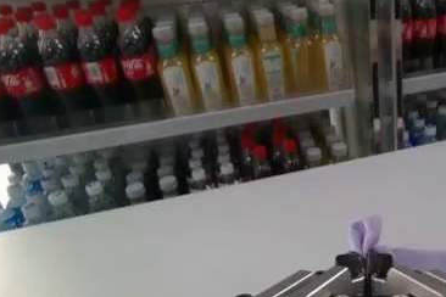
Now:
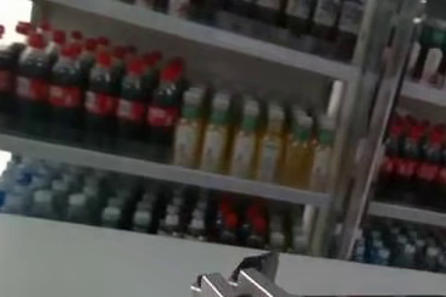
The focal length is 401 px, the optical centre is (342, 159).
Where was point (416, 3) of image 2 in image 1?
out of view
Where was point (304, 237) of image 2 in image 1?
[341, 144]
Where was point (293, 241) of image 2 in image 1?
[331, 151]
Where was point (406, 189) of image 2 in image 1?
[434, 53]
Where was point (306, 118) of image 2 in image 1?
[298, 11]
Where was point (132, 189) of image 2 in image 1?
[145, 157]
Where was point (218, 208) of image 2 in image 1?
[241, 145]
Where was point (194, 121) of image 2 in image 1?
[177, 58]
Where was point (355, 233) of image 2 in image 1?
[396, 121]
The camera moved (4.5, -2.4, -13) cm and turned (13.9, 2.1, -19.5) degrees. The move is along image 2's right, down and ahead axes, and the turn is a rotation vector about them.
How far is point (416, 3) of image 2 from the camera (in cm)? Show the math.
Same point in image 1: out of view, so can't triangulate
Depth by eye: about 96.5 cm
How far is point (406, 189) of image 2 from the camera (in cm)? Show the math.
Same point in image 1: (434, 53)
Lens distortion: small
Without the rotation = (434, 53) rotated by (-13.9, -2.1, 19.5) degrees = (430, 184)
Parallax in x = 430 - 406 = 24 px
Pixels from centre = 430 - 342 = 88 px
Depth = (focal length * move right - pixels from centre * move ahead) / parallax = (401 * 4.5 - 88 * (-13)) / 24 = (1804.5 - (-1144)) / 24 = 2948.5 / 24 = 122.9 cm
